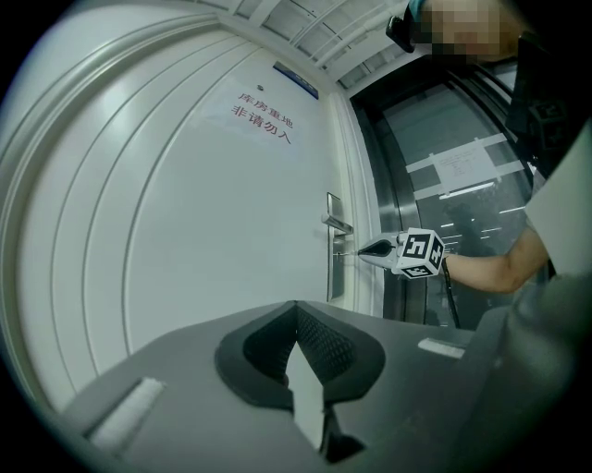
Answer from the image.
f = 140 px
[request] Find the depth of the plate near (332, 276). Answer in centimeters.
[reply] Close to 37.8 cm.
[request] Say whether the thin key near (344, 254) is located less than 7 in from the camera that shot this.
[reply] No.
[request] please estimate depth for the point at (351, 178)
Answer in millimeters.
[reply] About 497 mm.
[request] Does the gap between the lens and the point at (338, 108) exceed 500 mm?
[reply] Yes.
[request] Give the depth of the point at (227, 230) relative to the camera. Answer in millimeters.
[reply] 232 mm from the camera.
